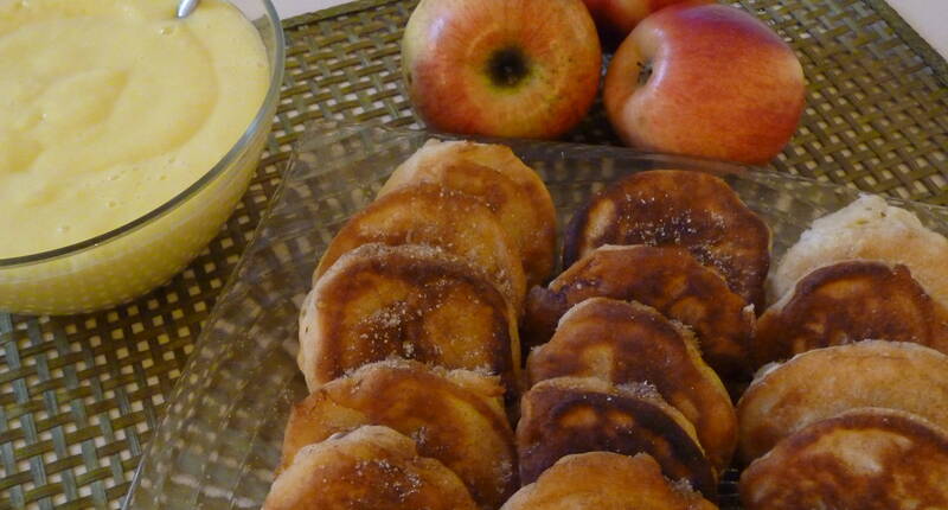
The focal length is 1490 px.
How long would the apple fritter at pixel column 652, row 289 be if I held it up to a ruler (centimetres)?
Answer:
7.3 centimetres
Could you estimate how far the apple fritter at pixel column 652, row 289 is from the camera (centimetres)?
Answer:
49.7 centimetres
